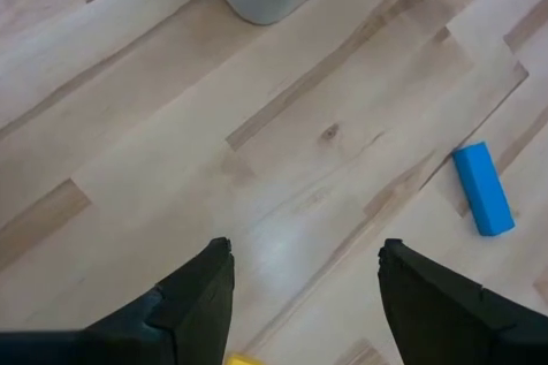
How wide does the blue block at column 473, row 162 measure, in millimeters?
28 millimeters

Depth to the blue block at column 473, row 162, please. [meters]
0.302 meters

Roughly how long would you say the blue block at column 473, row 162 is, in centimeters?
7.5 centimeters

